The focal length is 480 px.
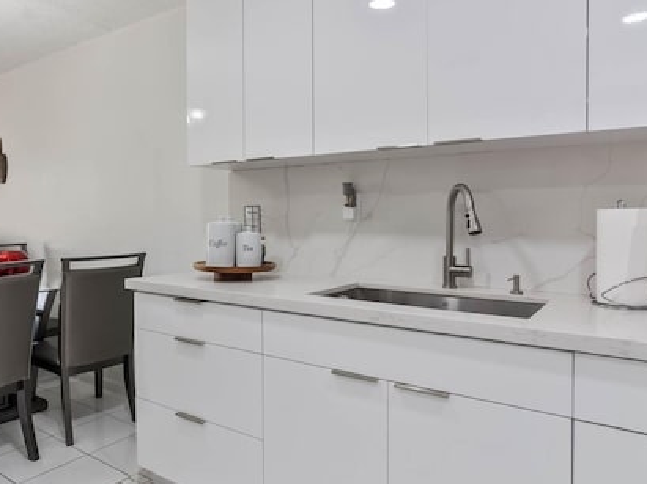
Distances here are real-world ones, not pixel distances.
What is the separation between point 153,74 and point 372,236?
185 cm

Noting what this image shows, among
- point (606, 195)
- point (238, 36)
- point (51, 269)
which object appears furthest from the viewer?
point (51, 269)

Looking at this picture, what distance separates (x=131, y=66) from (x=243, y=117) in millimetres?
1501

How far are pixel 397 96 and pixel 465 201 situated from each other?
461 mm

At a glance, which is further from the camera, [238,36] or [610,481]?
[238,36]

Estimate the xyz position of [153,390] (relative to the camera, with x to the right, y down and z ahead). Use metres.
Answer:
(-0.72, 0.62, 1.98)

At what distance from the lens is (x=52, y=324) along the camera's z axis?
296 cm

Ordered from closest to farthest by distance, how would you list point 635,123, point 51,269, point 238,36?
point 635,123, point 238,36, point 51,269

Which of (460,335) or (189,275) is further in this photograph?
(189,275)

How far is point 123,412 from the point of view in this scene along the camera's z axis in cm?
283

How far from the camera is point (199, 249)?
281 centimetres

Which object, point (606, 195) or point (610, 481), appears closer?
point (610, 481)

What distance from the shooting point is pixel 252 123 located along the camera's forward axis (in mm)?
2044

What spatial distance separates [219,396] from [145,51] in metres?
2.30

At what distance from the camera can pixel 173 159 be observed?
2886 mm

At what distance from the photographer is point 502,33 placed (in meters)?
1.52

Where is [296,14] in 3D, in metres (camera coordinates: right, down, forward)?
(-0.11, -0.91, 1.89)

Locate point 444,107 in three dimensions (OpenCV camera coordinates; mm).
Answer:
(396, -448, 1633)

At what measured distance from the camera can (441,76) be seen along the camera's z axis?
163 centimetres

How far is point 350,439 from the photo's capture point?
1.50 metres

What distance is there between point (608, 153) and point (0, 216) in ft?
14.8

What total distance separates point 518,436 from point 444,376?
22cm

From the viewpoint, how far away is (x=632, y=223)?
57.4 inches
